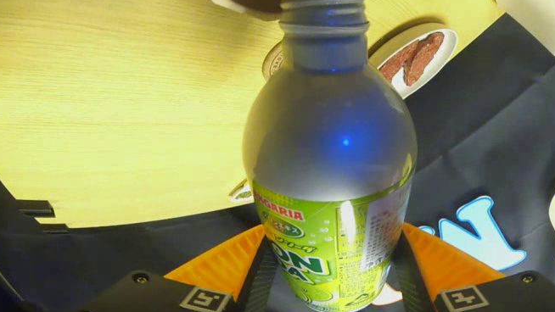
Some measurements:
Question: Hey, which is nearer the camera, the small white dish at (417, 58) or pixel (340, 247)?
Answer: Of the two, the small white dish at (417, 58) and pixel (340, 247), the one nearest the camera is pixel (340, 247).

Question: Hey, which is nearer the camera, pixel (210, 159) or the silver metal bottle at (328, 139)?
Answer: Of the two, pixel (210, 159) and the silver metal bottle at (328, 139), the one nearest the camera is the silver metal bottle at (328, 139).

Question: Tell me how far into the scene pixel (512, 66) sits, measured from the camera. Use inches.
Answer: The distance from the camera to pixel (512, 66) is 17 inches.

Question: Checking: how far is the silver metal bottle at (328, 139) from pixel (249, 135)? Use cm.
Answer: The direct distance between the silver metal bottle at (328, 139) and pixel (249, 135) works out to 3 centimeters.

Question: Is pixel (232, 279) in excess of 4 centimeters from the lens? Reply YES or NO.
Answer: YES.

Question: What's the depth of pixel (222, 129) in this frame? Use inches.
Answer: Along the camera's viewing axis, pixel (222, 129) is 16 inches out.

